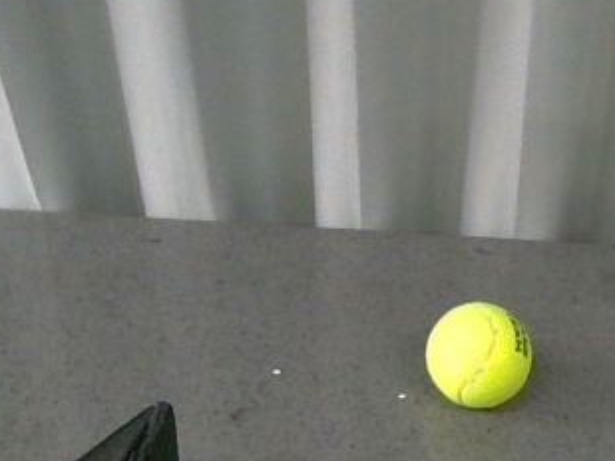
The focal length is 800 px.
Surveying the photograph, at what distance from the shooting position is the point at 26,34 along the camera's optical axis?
685 millimetres

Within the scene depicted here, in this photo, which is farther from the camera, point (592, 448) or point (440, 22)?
point (440, 22)

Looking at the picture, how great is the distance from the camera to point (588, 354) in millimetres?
544

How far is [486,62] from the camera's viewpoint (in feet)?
2.075

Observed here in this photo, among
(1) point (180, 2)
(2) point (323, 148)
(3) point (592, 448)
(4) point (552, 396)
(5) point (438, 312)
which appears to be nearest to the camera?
(3) point (592, 448)

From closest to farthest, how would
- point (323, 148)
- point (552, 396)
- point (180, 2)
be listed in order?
1. point (552, 396)
2. point (180, 2)
3. point (323, 148)

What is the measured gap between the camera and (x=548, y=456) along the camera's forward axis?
456 millimetres

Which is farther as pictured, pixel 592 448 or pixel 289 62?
pixel 289 62

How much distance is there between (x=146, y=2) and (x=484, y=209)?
324 mm

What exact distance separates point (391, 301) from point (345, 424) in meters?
0.146

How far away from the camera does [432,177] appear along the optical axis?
0.712 m

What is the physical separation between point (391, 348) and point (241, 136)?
0.856 feet

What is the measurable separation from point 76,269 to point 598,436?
423mm

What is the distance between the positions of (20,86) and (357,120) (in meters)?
0.278

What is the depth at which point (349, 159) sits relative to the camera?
683mm

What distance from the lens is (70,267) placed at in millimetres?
670

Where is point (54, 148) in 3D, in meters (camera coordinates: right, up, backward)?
(-0.219, 0.072, -0.739)

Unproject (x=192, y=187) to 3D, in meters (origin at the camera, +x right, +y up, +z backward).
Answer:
(-0.100, 0.037, -0.727)

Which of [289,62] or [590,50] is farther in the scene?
[289,62]

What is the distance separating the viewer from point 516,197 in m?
0.673

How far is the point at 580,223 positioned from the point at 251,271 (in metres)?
0.302

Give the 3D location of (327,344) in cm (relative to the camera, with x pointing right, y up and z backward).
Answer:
(1.5, -8.1, -56.5)

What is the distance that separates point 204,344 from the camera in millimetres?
570
